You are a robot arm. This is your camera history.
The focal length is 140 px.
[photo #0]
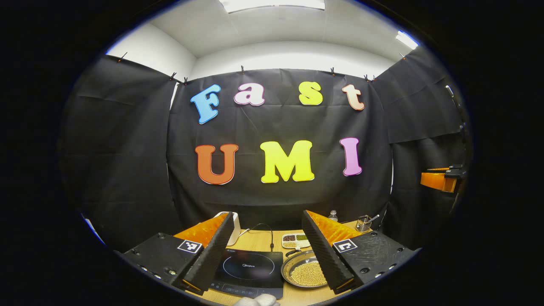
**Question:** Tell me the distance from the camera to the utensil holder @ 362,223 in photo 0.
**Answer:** 24.3 inches

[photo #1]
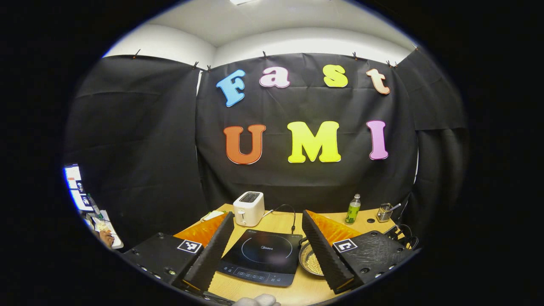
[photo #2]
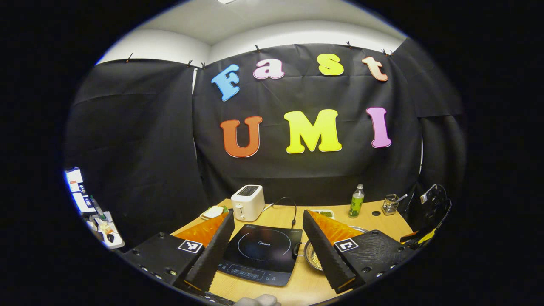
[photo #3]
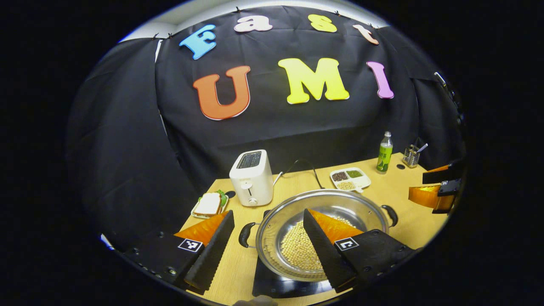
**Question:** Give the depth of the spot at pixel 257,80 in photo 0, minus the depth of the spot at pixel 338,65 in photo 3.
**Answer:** 15.5 inches

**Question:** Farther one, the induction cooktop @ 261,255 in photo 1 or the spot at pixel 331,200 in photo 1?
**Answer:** the spot at pixel 331,200 in photo 1

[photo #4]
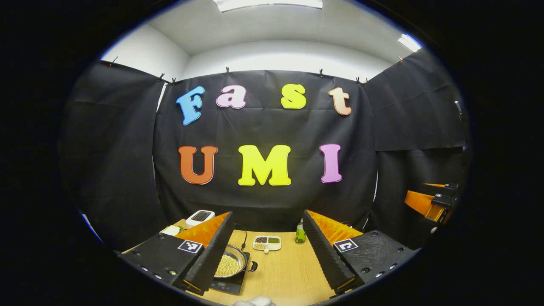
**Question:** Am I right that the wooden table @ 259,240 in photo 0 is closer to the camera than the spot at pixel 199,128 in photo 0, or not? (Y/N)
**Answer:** Y

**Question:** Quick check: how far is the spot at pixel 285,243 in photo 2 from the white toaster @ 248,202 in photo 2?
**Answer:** 11.4 inches

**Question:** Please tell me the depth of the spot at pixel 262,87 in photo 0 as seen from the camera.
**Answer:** 35.6 inches

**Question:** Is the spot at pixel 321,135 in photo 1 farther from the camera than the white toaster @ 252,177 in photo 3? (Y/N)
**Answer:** Y

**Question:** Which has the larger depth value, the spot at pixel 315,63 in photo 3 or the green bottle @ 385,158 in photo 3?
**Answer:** the spot at pixel 315,63 in photo 3

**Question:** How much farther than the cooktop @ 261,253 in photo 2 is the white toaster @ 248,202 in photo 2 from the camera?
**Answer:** 10.3 inches

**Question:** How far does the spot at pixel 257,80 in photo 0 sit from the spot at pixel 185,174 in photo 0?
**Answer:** 37.9 inches

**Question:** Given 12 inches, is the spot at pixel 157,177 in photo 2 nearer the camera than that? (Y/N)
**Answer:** N

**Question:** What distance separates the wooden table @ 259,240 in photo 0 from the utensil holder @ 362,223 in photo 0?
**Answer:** 25.7 inches

